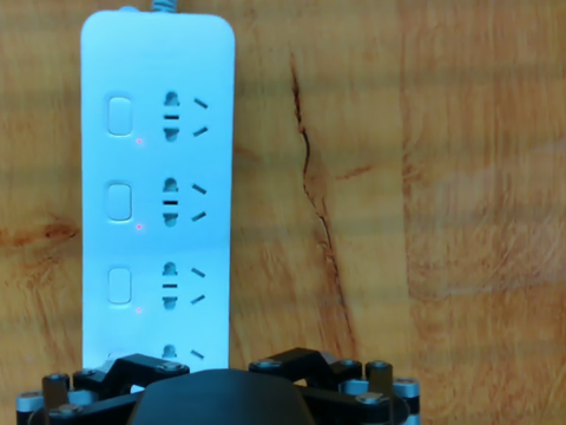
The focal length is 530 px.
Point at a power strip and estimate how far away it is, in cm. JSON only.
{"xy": [156, 54], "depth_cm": 25.9}
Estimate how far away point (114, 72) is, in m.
0.258
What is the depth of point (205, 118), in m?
0.263
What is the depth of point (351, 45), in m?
0.293
